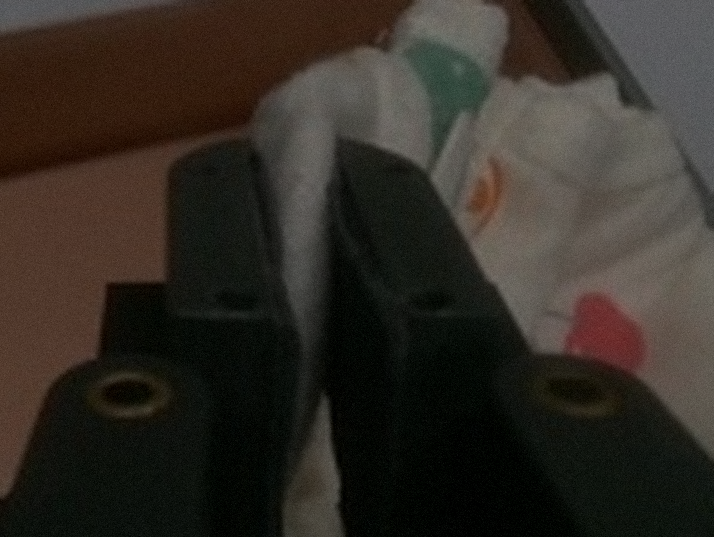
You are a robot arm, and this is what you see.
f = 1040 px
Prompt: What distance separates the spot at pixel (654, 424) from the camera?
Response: roughly 7.3 cm

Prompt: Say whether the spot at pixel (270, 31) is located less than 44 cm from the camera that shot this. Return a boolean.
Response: true

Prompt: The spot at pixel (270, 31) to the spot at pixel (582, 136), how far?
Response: roughly 13.3 cm

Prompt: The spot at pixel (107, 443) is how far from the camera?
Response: roughly 6.6 cm

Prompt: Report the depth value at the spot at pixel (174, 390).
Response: roughly 7.2 cm

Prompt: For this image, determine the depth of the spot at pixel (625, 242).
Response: roughly 15.4 cm

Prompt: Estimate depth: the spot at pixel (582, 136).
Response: roughly 15.1 cm

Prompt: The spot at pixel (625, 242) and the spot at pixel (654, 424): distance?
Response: roughly 8.4 cm

